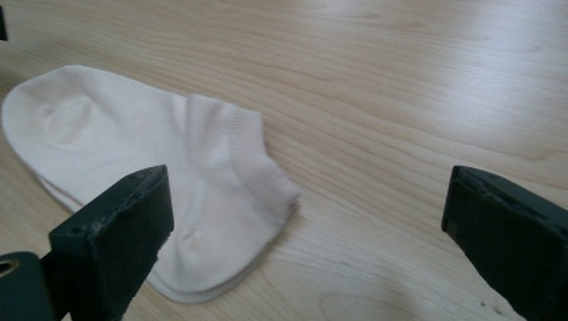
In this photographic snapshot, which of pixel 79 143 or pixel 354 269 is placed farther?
pixel 79 143

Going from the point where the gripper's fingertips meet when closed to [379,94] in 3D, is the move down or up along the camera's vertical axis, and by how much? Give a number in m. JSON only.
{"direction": "up", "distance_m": 0.050}

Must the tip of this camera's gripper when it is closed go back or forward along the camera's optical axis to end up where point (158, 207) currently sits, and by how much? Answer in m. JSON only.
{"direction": "back", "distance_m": 0.030}

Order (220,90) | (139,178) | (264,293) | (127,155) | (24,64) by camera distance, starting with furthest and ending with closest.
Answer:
1. (24,64)
2. (220,90)
3. (127,155)
4. (264,293)
5. (139,178)

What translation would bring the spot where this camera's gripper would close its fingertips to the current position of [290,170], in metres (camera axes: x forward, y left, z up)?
(0.048, 0.005, 0.001)

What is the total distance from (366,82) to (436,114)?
0.049 meters

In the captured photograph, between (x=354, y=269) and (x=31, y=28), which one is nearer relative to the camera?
(x=354, y=269)

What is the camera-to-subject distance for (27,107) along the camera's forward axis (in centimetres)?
18.2

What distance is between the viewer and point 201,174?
0.147m

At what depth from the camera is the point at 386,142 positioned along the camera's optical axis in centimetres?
16.6

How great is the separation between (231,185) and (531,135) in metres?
0.167

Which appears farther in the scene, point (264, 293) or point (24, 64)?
point (24, 64)

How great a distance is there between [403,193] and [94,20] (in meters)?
0.320

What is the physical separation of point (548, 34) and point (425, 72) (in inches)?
4.09

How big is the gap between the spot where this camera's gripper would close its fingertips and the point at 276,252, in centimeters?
4.4

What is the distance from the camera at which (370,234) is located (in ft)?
0.445

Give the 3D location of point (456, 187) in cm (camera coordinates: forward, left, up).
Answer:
(8.2, -4.9, -0.8)

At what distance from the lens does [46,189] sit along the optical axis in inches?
6.56

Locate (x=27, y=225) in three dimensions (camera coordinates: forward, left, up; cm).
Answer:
(15.4, 13.6, -3.5)

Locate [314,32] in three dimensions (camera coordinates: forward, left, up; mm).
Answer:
(238, -25, 105)

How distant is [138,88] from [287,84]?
0.097 meters

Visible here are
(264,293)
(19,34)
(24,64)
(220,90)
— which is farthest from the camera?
(19,34)

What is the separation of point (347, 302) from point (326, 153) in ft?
0.255

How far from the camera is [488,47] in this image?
0.688 ft

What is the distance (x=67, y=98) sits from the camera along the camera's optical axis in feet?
0.621

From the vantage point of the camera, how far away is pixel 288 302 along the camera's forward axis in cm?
12.1

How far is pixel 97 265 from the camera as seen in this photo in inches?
2.28
